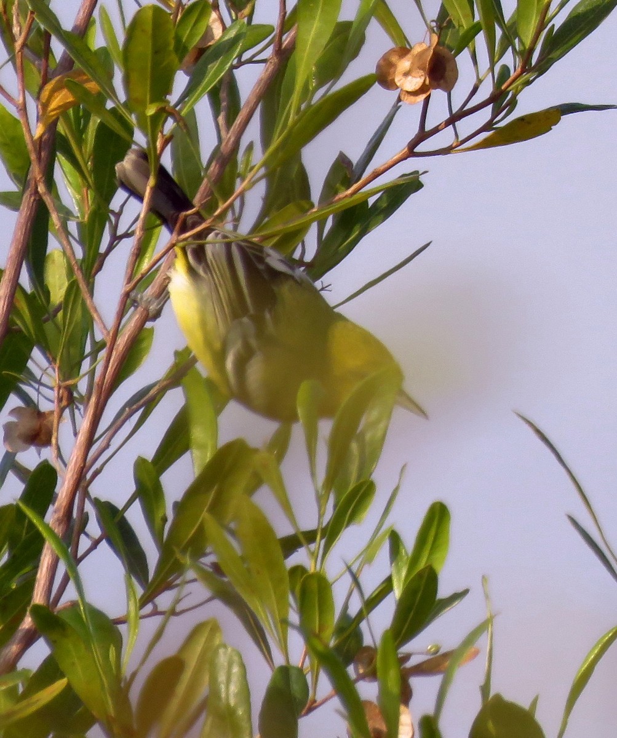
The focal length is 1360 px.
Query: Quick question, how long is the green leaf near x=199, y=507? Answer in a sentence.
Result: Physically, the green leaf near x=199, y=507 is about 50 millimeters in length.
Query: In the actual world, the yellow leaf near x=520, y=129 is how far from the brown branch near x=244, y=118? Answer in a sentence.
Result: The segment joining the yellow leaf near x=520, y=129 and the brown branch near x=244, y=118 has a length of 91 millimeters.
Query: Say which is nearer to the lens: the brown branch near x=244, y=118 or the green leaf near x=199, y=507. Answer in a sentence.
Result: Measured from the camera, the closer of the brown branch near x=244, y=118 and the green leaf near x=199, y=507 is the green leaf.
